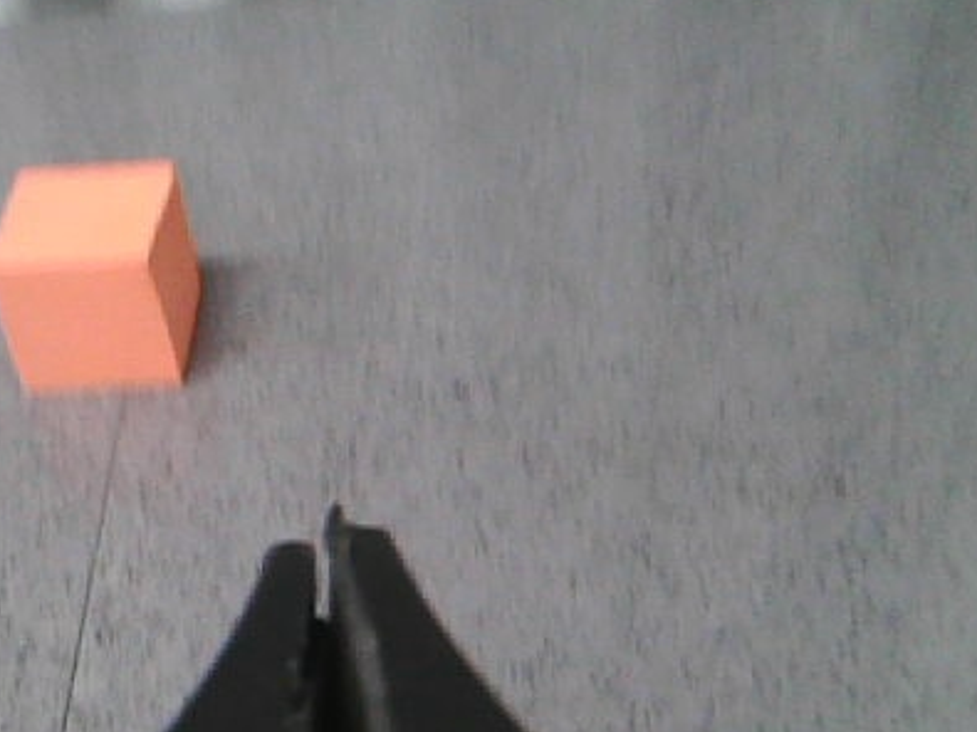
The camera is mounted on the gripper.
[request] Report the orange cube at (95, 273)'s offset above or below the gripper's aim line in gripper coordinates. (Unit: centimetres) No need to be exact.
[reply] Down 7cm
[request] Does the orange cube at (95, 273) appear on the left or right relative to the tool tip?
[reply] Left
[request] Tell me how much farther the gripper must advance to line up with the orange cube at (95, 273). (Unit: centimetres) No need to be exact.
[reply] 30cm
